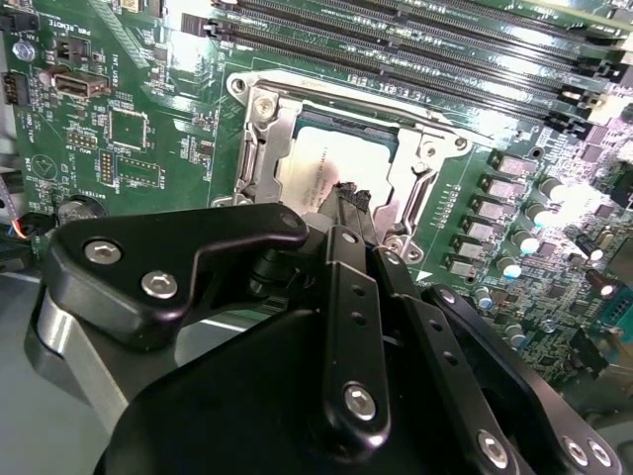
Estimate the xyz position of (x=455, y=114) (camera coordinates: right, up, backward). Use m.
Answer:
(0.056, 0.048, -0.155)

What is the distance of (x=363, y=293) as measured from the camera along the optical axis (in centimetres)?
9.3

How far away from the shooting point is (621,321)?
189mm

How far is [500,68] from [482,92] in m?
0.010

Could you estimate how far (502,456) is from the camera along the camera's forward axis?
0.209 ft

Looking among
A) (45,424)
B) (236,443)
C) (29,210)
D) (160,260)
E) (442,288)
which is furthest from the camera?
(29,210)

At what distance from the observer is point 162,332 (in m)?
0.070

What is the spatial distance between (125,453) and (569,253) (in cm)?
19.7

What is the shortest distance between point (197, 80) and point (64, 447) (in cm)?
14.7

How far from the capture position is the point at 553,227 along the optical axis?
177mm

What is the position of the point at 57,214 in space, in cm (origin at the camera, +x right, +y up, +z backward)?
(-12.8, 1.1, -19.3)

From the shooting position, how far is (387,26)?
14.1 centimetres

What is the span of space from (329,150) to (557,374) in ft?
0.602

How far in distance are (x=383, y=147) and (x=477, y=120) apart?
3.9cm

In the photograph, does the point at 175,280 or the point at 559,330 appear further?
the point at 559,330

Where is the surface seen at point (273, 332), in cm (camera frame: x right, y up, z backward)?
(-0.9, -2.0, -8.0)

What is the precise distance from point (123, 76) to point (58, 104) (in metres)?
0.033

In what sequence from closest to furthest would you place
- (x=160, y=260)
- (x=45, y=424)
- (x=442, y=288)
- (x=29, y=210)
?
(x=160, y=260)
(x=442, y=288)
(x=45, y=424)
(x=29, y=210)

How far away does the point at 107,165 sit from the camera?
0.584 ft

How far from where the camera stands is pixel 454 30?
140 millimetres

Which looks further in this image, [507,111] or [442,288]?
[507,111]

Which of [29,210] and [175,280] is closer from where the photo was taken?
[175,280]

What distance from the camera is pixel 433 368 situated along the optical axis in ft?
0.257
